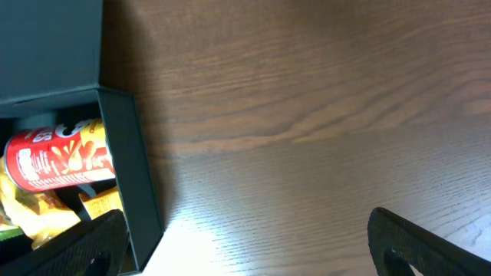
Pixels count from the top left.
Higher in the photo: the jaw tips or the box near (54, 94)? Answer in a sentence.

In the photo, the box near (54, 94) appears higher than the jaw tips.

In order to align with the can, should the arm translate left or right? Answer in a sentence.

Aligning the TCP with the can requires a shift to the left.

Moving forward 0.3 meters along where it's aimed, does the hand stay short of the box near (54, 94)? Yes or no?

No

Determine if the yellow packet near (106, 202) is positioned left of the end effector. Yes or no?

Yes

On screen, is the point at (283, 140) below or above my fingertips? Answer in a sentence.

In the frame, the point at (283, 140) is above the fingertips.

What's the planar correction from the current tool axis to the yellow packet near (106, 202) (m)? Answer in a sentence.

The sideways and vertical offset from the gripper's axis to the yellow packet near (106, 202) is 0.139 meters left and 0.093 meters down.

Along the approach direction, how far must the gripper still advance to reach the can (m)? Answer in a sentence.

Measured along the approach axis, the fingertips are short of the can by 0.114 meters.

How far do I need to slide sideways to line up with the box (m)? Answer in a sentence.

In the left-right direction, the box is displaced from the claw by 0.162 meters left.

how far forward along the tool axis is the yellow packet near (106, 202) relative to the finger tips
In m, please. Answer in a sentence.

The along-axis distance from the fingertips to the yellow packet near (106, 202) works out to 0.127 meters.

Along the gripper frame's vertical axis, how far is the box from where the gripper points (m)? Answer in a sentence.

Looking through the wrist camera, the vertical separation between the gripper's forward line and the box is 0.017 meters up.

